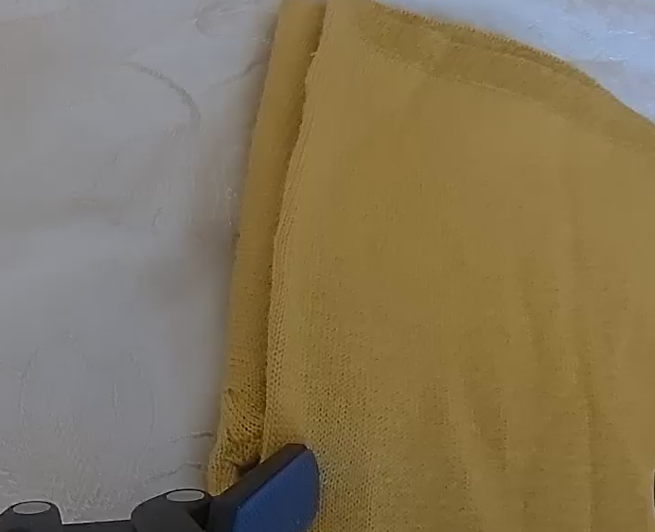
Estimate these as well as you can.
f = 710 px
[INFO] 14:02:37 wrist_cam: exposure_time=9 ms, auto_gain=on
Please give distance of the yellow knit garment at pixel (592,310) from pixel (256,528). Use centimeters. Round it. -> 14 centimetres
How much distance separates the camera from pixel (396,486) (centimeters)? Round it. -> 16 centimetres
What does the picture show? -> A folded mustard-yellow knit cloth lies on a pale, marbled surface, with a black and blue gripper finger at its lower left edge.
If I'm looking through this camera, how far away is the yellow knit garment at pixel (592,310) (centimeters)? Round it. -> 20 centimetres
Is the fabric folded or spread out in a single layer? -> The fabric is folded over.
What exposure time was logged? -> 9 ms
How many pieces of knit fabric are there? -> There is one piece of knit fabric.
